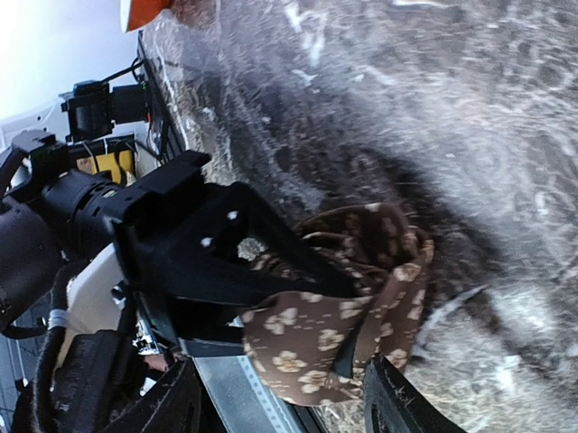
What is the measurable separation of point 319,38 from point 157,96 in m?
0.350

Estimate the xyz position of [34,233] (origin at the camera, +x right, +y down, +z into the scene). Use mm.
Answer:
(-135, 9, 132)

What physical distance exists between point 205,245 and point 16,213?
0.389 ft

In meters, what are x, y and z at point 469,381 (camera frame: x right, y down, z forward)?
(0.077, 0.067, 0.098)

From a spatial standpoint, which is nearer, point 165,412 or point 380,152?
point 165,412

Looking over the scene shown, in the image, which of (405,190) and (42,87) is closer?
(405,190)

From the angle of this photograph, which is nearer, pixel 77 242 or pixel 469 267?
pixel 469 267

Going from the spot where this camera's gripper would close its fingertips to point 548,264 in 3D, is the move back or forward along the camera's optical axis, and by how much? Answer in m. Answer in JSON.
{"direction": "back", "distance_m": 0.025}

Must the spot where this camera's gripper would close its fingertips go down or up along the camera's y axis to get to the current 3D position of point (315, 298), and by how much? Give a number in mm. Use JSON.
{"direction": "up", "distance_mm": 24}

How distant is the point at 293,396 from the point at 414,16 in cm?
15.3

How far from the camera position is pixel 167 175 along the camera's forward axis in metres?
0.135

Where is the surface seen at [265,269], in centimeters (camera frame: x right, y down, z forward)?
(-0.7, 2.3, 13.7)

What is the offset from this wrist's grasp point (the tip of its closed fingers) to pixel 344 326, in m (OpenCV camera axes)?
(0.022, -0.014, 0.009)

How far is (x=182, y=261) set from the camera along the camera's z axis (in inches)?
4.49

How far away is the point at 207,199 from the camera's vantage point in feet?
0.470

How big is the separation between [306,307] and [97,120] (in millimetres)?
428

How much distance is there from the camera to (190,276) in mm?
113

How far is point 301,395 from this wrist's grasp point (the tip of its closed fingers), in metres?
0.027

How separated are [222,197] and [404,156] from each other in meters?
0.082

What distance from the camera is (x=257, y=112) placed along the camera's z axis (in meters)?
0.192

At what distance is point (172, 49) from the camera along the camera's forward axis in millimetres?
331

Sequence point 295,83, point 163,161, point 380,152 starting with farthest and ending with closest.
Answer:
1. point 163,161
2. point 295,83
3. point 380,152

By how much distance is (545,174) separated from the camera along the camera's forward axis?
0.215ft

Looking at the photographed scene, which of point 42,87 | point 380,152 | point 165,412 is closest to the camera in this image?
point 165,412

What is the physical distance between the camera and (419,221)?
109 mm

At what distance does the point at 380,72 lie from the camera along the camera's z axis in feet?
0.353

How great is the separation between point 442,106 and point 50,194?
218 mm
